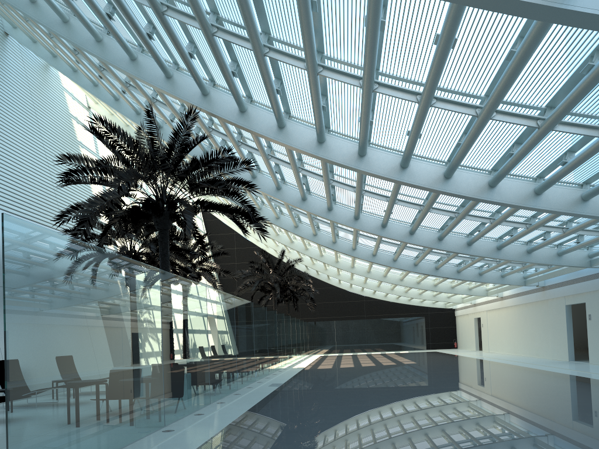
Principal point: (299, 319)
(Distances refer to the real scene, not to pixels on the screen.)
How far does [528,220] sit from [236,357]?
354 inches

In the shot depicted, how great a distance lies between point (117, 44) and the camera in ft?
38.6

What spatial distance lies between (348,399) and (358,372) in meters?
8.52

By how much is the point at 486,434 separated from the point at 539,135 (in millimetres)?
4823

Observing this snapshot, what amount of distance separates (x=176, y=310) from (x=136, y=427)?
8.64ft

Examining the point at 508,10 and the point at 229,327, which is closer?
the point at 508,10

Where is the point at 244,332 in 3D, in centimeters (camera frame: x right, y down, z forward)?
(-167, 41, 1540)

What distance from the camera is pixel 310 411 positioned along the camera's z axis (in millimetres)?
9916

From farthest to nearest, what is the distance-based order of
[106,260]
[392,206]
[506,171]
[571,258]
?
[571,258]
[392,206]
[506,171]
[106,260]

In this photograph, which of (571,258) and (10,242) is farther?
(571,258)

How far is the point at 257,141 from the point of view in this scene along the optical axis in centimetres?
1319

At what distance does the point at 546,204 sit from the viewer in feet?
35.3

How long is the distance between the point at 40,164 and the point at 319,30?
14.7 m

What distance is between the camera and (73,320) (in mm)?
5802

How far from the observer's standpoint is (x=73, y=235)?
1121cm

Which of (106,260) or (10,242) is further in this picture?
(106,260)

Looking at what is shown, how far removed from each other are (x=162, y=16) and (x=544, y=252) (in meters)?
13.3

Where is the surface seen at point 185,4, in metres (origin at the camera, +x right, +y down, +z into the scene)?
(-1.94, -5.34, 8.64)

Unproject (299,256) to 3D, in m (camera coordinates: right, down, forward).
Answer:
(-0.02, -4.42, 35.76)

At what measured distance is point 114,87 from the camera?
52.8 feet

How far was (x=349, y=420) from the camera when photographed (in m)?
8.68

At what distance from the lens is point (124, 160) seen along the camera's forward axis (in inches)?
418

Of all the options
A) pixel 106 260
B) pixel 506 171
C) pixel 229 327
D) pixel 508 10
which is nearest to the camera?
pixel 508 10
